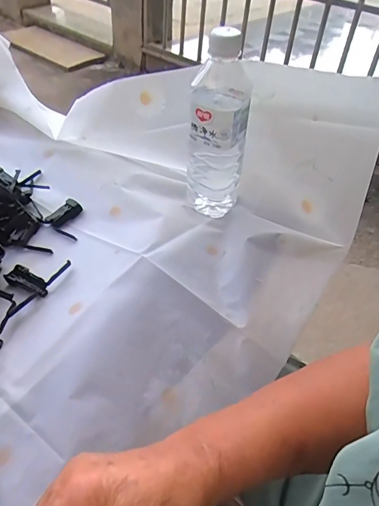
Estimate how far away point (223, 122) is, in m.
0.436
